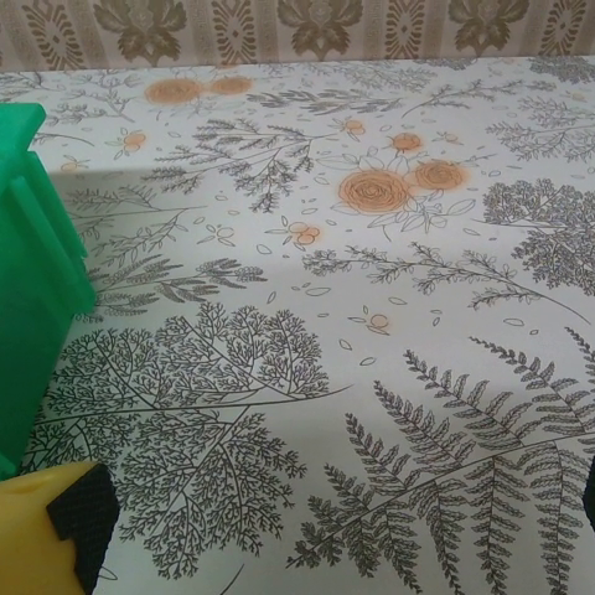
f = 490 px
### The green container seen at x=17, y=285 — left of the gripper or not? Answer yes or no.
yes

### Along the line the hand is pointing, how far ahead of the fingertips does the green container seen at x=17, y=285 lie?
7.8 cm

